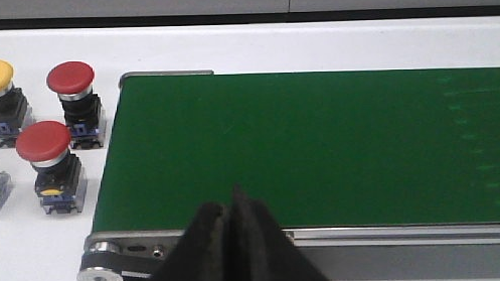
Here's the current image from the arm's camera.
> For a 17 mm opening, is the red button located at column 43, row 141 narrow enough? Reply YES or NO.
NO.
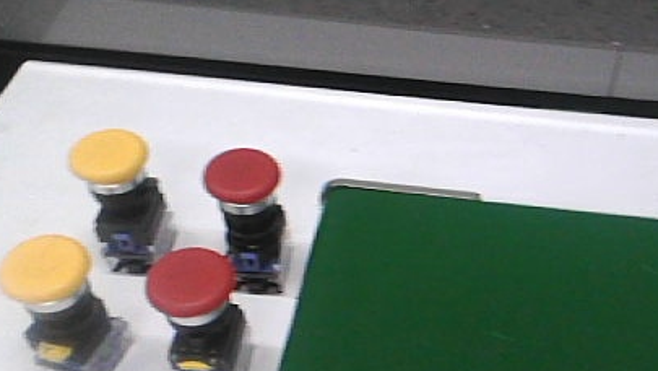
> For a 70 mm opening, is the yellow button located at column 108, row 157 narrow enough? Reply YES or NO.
YES.
